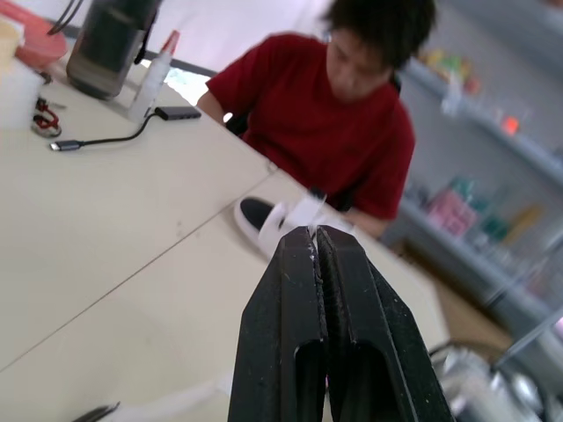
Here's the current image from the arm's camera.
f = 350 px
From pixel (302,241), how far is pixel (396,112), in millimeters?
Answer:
My estimate is 835 millimeters.
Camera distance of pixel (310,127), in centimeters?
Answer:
Looks like 84.7 centimeters.
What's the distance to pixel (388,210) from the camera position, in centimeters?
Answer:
Maybe 90.4 centimeters.
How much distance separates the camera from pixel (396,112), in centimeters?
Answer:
It's about 83.2 centimeters away.
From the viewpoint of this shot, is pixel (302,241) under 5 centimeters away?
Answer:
No.
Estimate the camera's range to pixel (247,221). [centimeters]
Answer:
Looks like 40.9 centimeters.
